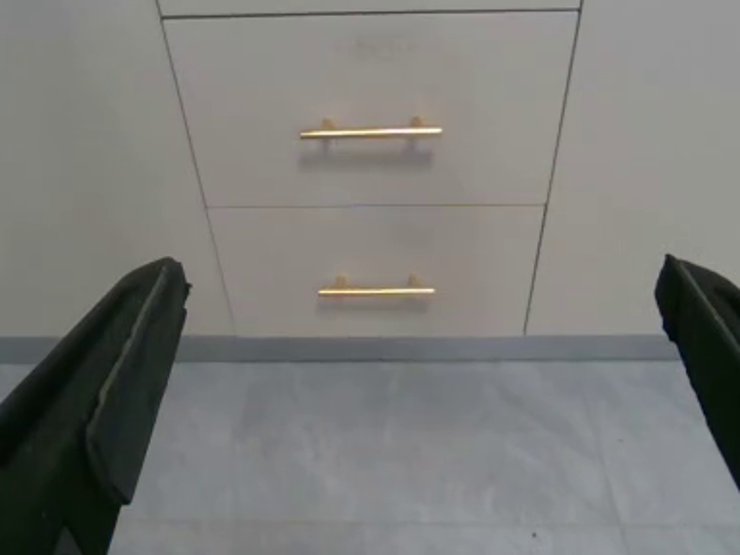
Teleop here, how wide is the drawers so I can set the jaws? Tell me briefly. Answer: Just about 22.0 centimeters.
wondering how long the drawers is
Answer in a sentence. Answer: I'd guess 41.3 centimeters.
